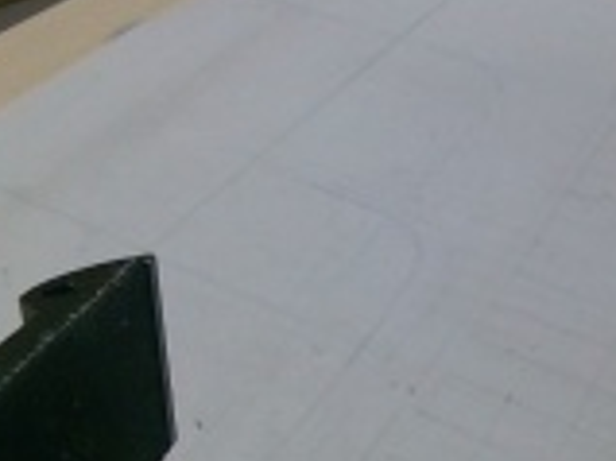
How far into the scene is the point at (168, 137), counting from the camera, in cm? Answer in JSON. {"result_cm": 40.4}
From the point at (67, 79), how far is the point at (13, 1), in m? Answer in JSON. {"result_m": 1.622}
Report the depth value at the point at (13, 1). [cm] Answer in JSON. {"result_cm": 193.5}
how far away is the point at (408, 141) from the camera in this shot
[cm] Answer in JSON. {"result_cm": 39.4}
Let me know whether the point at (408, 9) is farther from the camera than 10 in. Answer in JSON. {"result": true}
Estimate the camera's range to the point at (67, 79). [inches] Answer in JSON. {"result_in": 17.6}
